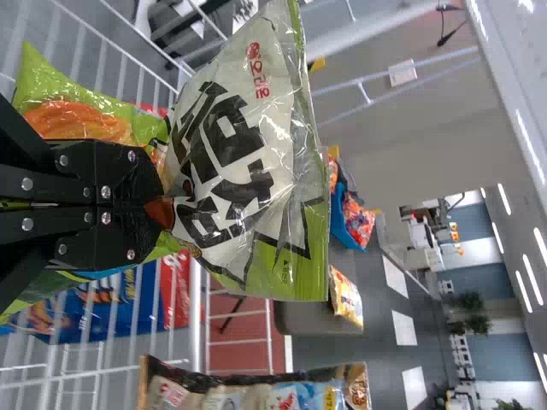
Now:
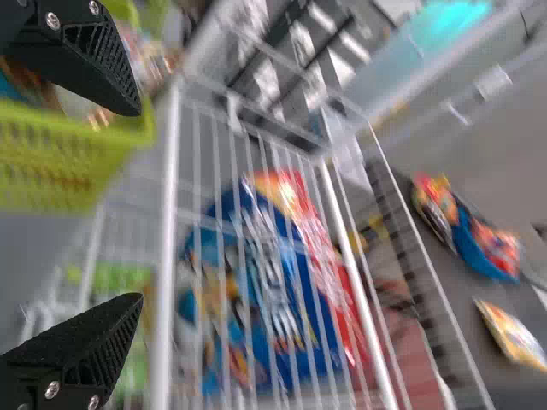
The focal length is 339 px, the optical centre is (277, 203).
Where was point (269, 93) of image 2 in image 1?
[193, 2]
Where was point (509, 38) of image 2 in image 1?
[428, 36]
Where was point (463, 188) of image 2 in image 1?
[349, 162]
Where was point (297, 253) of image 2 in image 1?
hidden
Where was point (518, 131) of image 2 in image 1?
[407, 124]
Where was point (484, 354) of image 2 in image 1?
[317, 310]
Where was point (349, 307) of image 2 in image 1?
[181, 266]
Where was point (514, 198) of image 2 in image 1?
[387, 182]
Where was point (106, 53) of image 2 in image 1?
moved
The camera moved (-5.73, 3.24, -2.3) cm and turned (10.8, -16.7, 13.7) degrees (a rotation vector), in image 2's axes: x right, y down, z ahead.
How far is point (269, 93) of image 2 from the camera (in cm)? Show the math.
Match in image 1: (193, 2)
Lens distortion: small
With the camera's turn undone = (193, 2) rotated by (-10.8, 16.7, -13.7) degrees = (263, 97)
Parallax in x = 263 - 269 = -6 px, too small to triangulate
Depth ~ 263.9 cm
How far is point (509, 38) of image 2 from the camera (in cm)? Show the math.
Match in image 1: (428, 36)
Lens distortion: small
With the camera's turn undone = (428, 36) rotated by (-10.8, 16.7, -13.7) degrees = (502, 44)
Parallax in x = 502 - 509 = -7 px, too small to triangulate
Depth ~ 149.8 cm
